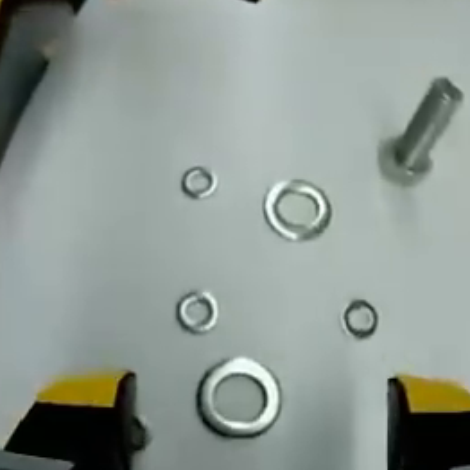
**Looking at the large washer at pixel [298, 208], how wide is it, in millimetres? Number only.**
36

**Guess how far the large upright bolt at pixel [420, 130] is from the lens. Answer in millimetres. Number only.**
181

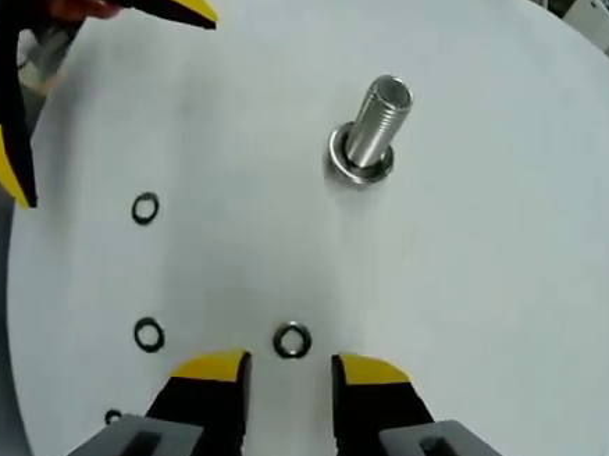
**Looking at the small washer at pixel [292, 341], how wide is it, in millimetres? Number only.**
19

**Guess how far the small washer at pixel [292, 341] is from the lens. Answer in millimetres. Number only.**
139

